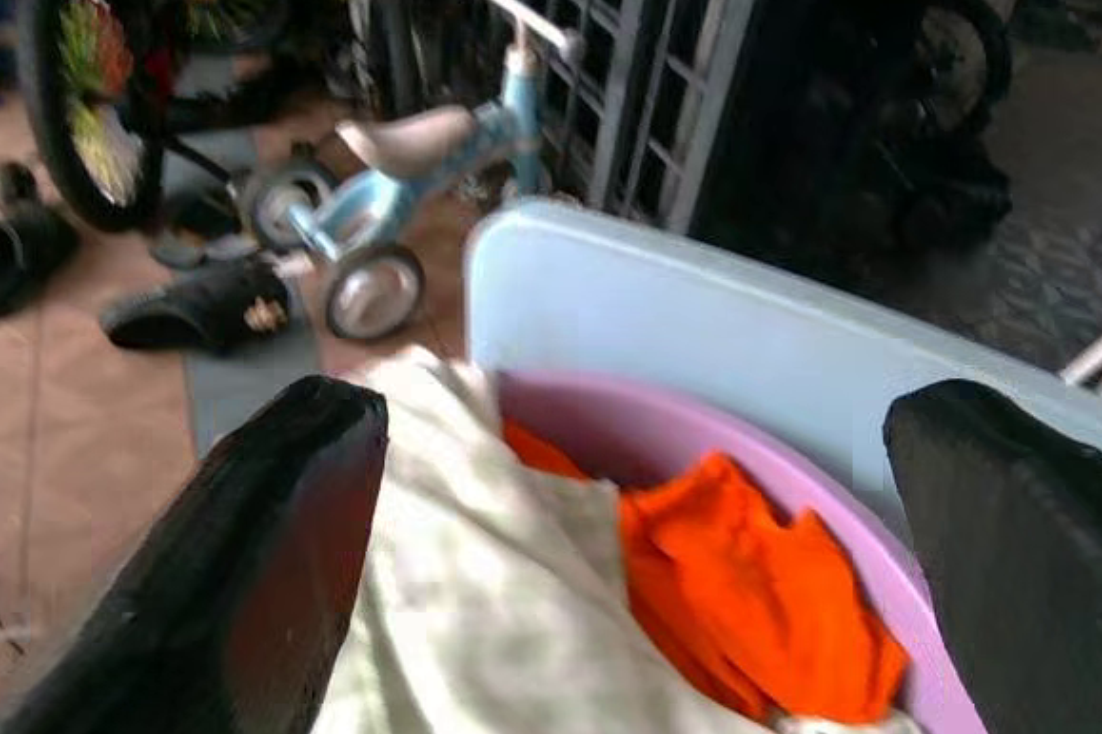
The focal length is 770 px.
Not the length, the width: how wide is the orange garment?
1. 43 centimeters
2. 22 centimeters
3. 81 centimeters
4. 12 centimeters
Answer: 4.
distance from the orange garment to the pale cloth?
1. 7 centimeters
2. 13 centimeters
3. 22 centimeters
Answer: 2.
